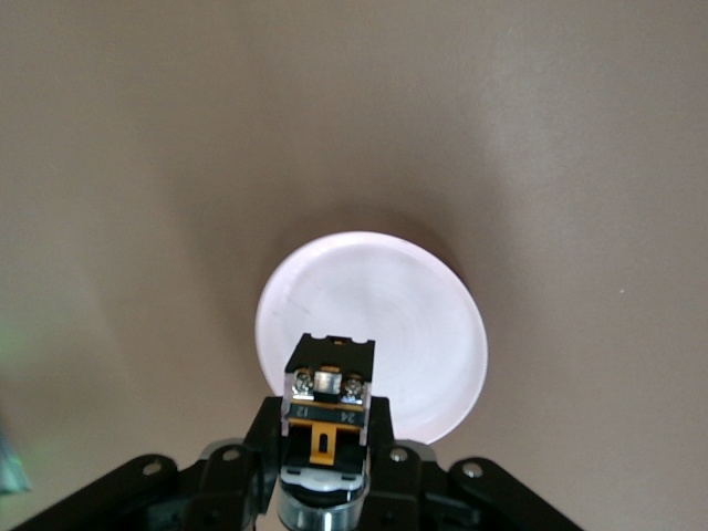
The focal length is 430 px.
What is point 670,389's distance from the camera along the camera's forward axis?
29.9 centimetres

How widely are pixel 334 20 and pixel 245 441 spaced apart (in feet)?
0.93

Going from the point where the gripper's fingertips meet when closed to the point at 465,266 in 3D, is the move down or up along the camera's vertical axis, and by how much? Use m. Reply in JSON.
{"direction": "up", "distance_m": 0.061}

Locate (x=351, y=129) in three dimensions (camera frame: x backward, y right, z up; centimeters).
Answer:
(-31.3, -0.4, 10.0)

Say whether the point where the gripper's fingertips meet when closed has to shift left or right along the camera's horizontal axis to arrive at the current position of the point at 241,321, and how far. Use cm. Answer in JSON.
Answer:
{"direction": "left", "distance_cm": 9.0}

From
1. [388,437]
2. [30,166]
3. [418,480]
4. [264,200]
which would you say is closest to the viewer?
[418,480]

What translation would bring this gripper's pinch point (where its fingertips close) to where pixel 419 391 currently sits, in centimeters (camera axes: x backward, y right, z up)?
(-17.8, 6.1, -3.9)

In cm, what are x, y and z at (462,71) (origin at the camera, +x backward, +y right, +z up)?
(-28.6, 7.1, 13.2)

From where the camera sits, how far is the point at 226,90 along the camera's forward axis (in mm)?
329

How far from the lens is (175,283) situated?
0.38 meters

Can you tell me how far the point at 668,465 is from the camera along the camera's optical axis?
0.31 metres

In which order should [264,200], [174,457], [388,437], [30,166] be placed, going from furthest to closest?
[174,457], [30,166], [264,200], [388,437]

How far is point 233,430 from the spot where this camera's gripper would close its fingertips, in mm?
279

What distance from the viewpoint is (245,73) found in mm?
323

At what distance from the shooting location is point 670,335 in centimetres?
29.1

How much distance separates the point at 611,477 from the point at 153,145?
451 mm

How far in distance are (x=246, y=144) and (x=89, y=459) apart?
0.39m

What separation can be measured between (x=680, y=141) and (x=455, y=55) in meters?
0.15

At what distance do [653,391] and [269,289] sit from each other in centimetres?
29.5

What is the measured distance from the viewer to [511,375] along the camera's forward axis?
325mm

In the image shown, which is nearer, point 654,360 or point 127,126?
point 654,360

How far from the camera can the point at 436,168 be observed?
30.4 centimetres

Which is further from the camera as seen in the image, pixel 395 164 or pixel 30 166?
pixel 30 166

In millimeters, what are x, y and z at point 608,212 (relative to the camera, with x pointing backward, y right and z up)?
(-284, 168, 36)

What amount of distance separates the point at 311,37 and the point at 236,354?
0.874 ft

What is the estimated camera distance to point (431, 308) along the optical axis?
323 millimetres

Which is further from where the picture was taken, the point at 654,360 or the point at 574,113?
the point at 654,360
